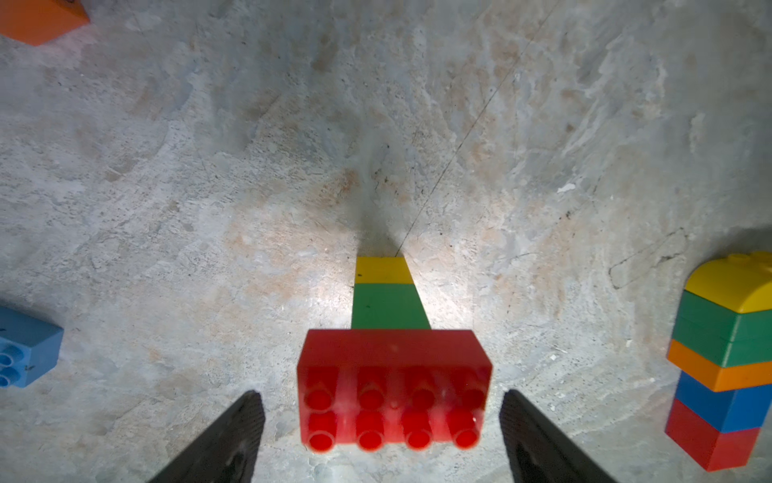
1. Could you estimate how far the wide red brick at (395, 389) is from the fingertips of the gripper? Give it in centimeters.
1.2 centimeters
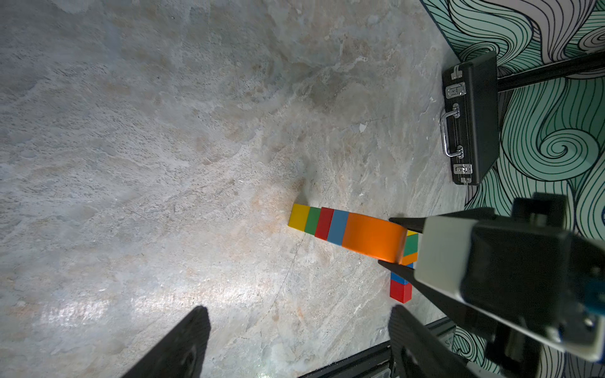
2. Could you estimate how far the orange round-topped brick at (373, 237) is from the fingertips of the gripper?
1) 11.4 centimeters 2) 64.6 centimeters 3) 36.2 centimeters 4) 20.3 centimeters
1
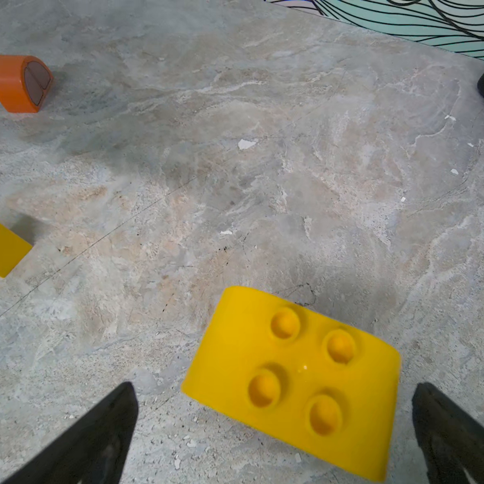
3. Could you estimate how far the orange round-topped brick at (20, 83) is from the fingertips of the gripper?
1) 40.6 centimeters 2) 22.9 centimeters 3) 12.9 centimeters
1
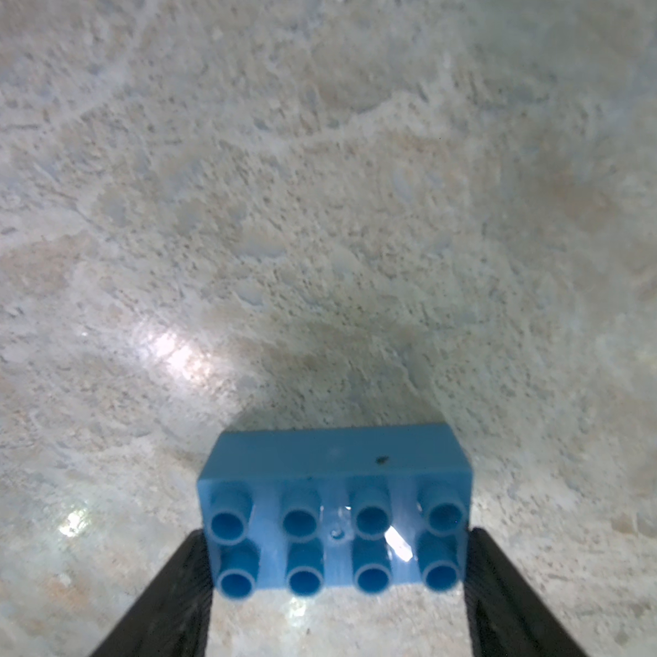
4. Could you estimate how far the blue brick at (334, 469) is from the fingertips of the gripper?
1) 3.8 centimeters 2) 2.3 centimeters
2
